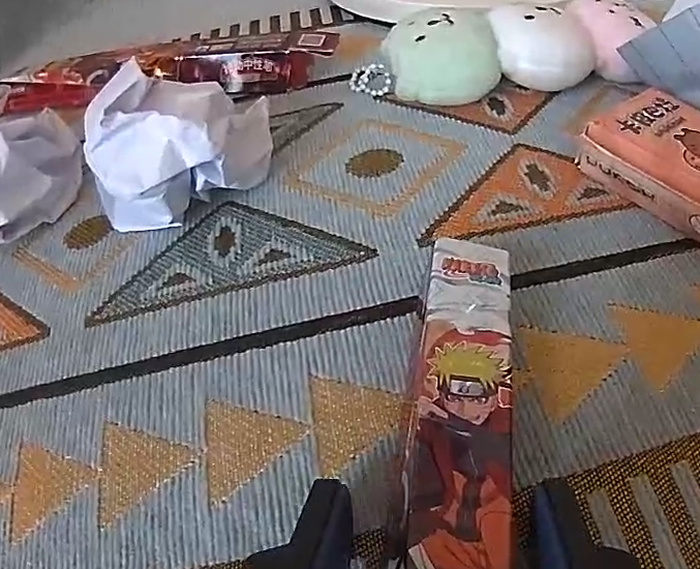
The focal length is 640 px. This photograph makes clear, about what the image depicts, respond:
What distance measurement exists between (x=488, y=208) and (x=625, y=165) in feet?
0.142

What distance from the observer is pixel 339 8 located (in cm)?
31.2

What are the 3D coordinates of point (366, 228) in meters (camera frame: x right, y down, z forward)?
(0.005, -0.017, 0.188)

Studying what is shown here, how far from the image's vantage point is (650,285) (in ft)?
0.523

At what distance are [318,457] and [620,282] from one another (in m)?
0.093

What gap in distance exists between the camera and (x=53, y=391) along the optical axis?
0.160m

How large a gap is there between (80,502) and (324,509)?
0.224 ft

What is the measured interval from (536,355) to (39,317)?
0.146 m

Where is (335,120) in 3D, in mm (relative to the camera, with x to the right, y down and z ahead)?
(-6, -61, 232)

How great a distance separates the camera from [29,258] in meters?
0.202

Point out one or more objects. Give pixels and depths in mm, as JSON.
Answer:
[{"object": "long pen box", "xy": [459, 473], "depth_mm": 109}]

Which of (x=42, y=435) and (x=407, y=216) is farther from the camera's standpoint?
(x=407, y=216)

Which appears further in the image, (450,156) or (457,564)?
(450,156)

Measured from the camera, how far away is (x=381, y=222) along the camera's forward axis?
0.619 ft

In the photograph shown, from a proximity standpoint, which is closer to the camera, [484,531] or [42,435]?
[484,531]

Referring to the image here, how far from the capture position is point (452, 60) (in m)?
0.214

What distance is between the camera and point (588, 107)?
22.4cm

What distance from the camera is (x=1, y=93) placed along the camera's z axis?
19.6 cm
